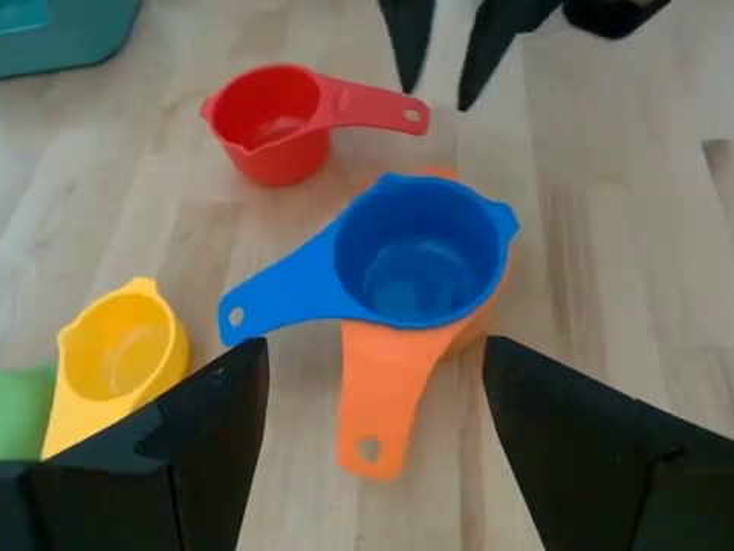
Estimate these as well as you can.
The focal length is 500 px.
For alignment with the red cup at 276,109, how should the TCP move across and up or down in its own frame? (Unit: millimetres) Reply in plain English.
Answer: To line the gripper up with the red cup at 276,109 in its own frame, it should move 50 millimetres to the left and 50 millimetres up.
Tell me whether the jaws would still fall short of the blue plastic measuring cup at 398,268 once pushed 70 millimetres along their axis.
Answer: Yes
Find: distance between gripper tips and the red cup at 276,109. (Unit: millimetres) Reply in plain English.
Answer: The fingertips are 274 millimetres from the red cup at 276,109.
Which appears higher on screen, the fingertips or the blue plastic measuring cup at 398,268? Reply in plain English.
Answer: The blue plastic measuring cup at 398,268 is higher in the photo.
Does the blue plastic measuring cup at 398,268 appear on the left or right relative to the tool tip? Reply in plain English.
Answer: The answer is right.
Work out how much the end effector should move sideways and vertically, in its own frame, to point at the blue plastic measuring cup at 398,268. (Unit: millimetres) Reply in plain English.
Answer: In the gripper's own frame, pointing the fingers straight at the blue plastic measuring cup at 398,268 calls for a shift of 25 millimetres to the right and 30 millimetres down.
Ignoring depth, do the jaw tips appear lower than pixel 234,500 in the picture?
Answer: No.
